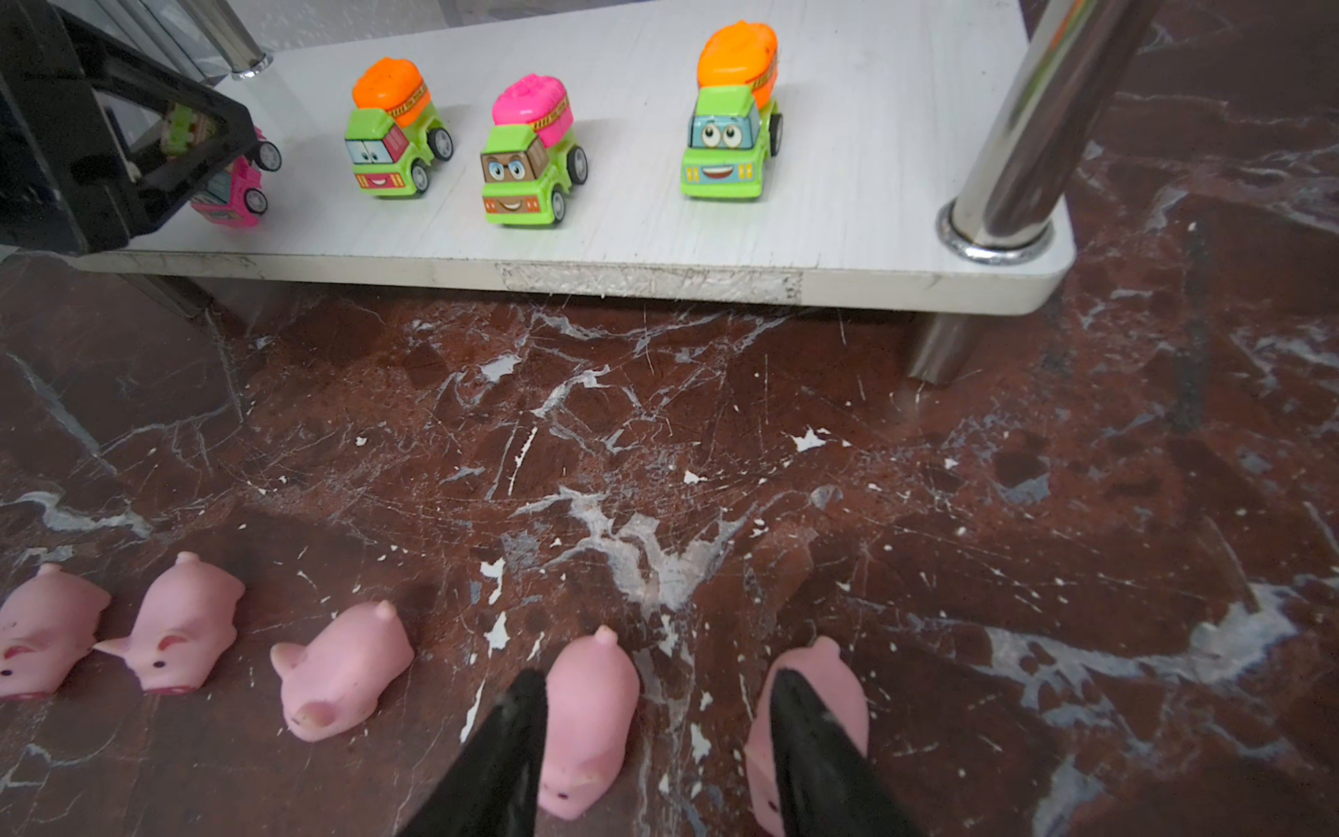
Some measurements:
If I'm looking through this camera, how far away is the pig at 337,672 (centimetres)? Digits only. 16.2
If I'm looking through this camera, how far away is the orange-topped truck at 397,134 (centimetres)? Digits only. 20.5
What would you say the width of the orange-topped truck at 397,134 is (centimetres)? Digits only. 4.4
What distance separates the pig at 337,672 from the orange-topped truck at 397,134 (centimetres)? Digits only. 20.2
